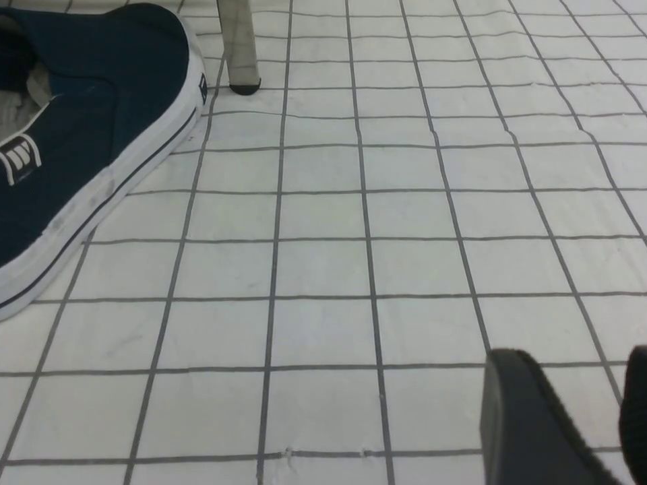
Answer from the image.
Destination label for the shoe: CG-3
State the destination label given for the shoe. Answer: CG-3
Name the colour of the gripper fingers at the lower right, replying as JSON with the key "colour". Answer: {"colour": "black"}
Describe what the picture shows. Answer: A dark navy shoe with a white sole sits at the left on a white surface marked with a dark grid, near a pale furniture leg with a black foot.
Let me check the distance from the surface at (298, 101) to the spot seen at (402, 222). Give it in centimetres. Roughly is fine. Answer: 16 centimetres.
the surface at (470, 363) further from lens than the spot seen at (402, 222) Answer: No.
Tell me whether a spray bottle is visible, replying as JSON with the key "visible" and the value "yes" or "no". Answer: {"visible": "no"}
